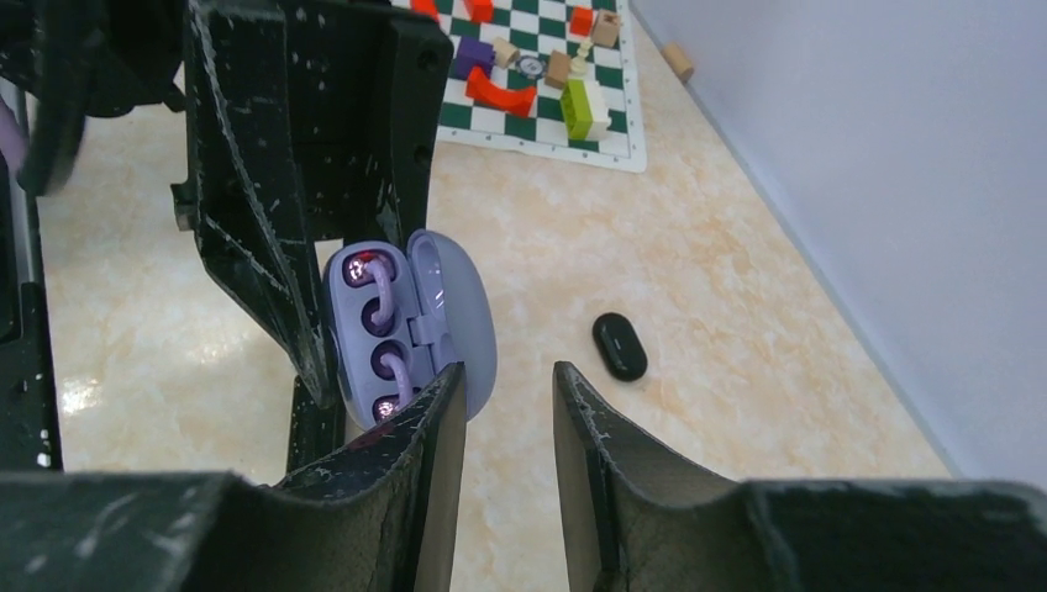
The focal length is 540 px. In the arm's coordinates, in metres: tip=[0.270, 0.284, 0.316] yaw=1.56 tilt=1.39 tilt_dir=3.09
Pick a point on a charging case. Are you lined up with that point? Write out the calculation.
Charging case: pixel (437, 333)
Going straight down, the gripper lands at: (495, 395)
Offset right in the image ≈ -0.020 m
Offset up in the image ≈ 0.018 m
Image right, in the arm's axes = (cos(yaw), sin(yaw)) = (cos(1.56), sin(1.56)) = (0.011, 1.000)
Image up, in the arm's axes = (-sin(yaw), cos(yaw)) = (-1.000, 0.011)
Move = offset right × image right + offset up × image up = -0.020 × (0.011, 1.000) + 0.018 × (-1.000, 0.011) = (-0.018, -0.020) m
Goal = tip + move = (0.270, 0.284) + (-0.018, -0.020) = (0.252, 0.264) m
Length of the move = √((-0.018)² + (-0.020)²) = 0.027 m
Lined up (within 0.02 m)? 0.027 ≥ 0.02, so no
